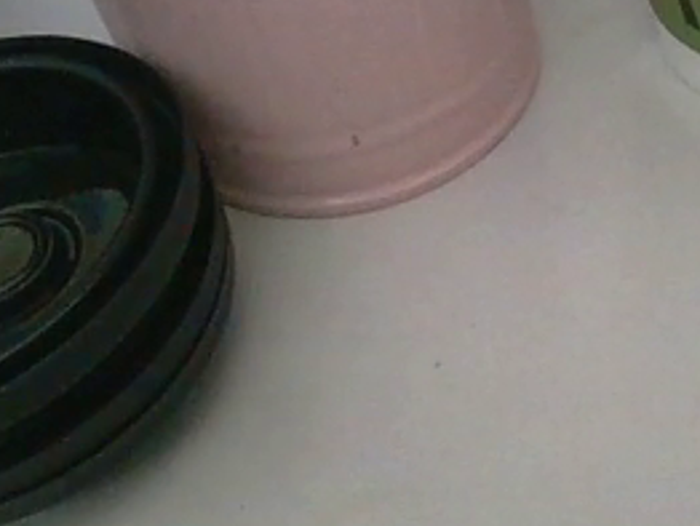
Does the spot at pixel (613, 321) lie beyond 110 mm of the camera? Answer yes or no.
yes
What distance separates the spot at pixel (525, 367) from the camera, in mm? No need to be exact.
191
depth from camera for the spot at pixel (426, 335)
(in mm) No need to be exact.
200
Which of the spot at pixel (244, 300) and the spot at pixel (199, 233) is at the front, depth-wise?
spot at pixel (199, 233)
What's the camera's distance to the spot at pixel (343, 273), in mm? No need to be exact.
214
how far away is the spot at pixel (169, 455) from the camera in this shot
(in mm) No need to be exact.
197
